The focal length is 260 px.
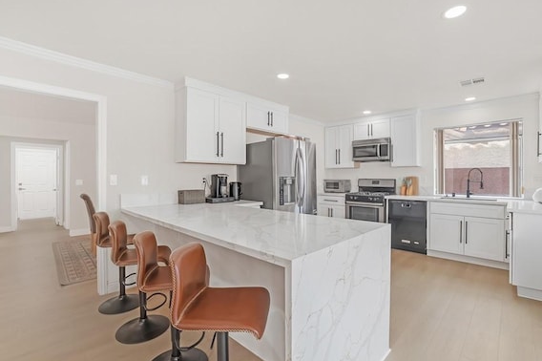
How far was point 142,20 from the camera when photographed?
6.52 ft

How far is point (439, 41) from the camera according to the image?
2.24 meters

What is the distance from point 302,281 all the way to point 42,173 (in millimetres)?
9549

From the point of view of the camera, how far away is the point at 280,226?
5.74 ft

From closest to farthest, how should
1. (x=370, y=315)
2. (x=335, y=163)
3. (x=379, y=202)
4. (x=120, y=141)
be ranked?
(x=370, y=315), (x=120, y=141), (x=379, y=202), (x=335, y=163)

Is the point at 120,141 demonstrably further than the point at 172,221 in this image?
Yes

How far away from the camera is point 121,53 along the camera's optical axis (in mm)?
2507

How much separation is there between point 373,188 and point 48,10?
496 centimetres

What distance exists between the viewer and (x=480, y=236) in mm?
3506

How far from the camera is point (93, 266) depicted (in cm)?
364

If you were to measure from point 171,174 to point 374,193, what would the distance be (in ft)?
11.6

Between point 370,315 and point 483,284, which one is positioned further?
point 483,284

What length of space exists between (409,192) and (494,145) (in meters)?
1.38

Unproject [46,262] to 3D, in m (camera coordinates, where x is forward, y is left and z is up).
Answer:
(3.82, 3.23, -1.18)

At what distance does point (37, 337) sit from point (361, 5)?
11.1 ft

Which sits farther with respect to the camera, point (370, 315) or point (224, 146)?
point (224, 146)

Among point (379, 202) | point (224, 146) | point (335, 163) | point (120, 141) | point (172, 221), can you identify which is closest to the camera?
point (172, 221)

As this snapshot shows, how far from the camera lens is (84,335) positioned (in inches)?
81.0

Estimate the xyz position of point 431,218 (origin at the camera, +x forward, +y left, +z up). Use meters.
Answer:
(3.93, -2.42, -0.57)

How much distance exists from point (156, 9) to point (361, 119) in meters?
4.11

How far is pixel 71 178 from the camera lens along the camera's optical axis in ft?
19.6

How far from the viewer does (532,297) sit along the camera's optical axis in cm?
257

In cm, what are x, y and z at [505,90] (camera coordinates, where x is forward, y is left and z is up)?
(345, -310, 119)
